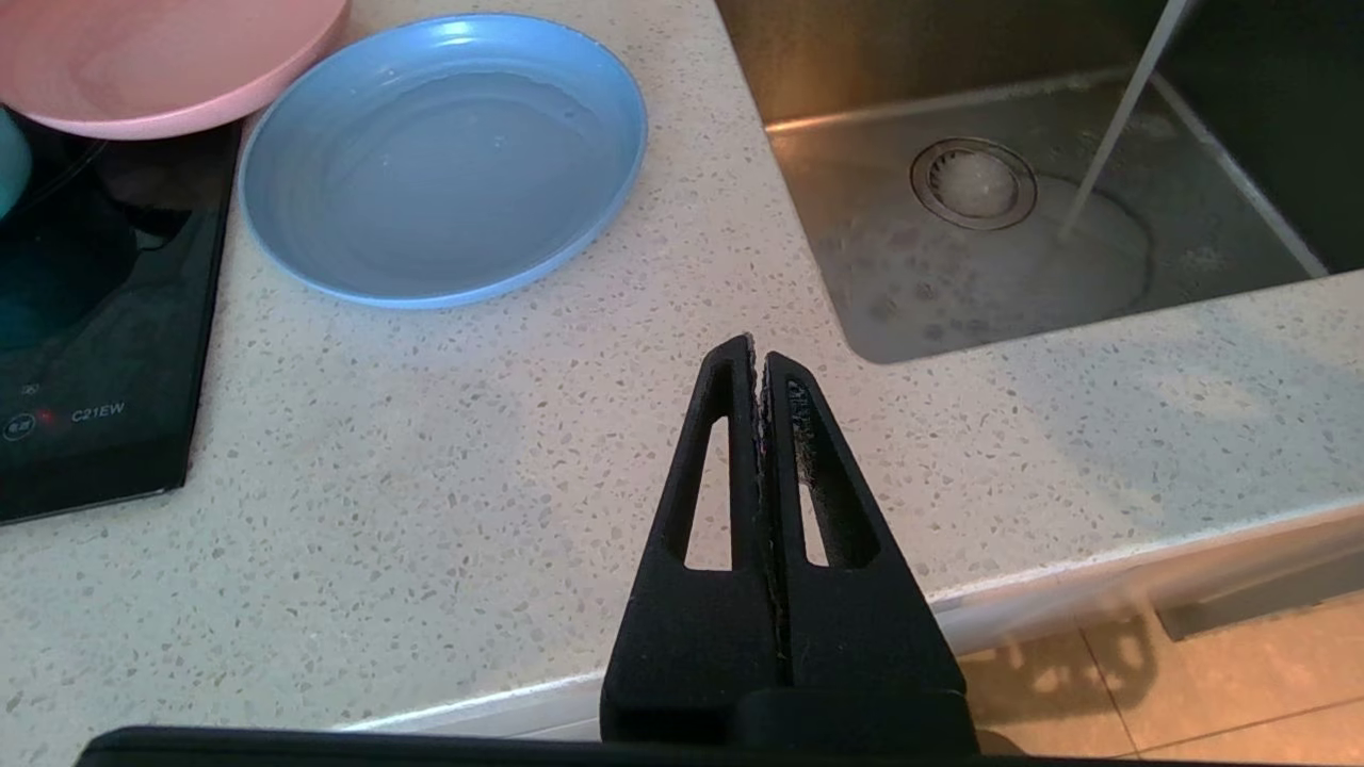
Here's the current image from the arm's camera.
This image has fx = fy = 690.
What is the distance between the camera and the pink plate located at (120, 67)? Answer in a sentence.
The pink plate located at (120, 67) lies at roughly 0.404 meters from the camera.
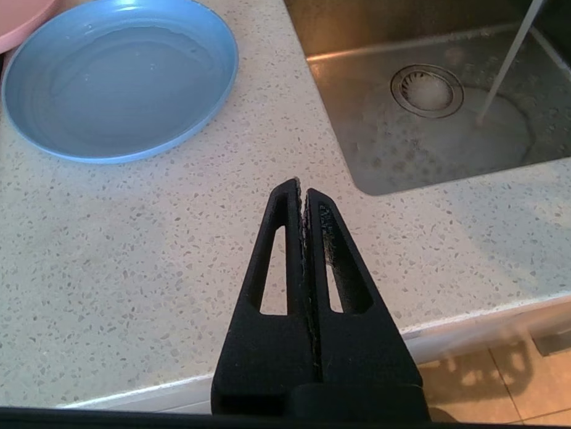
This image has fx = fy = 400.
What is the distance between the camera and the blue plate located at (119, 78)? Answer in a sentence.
The blue plate located at (119, 78) lies at roughly 0.377 meters from the camera.
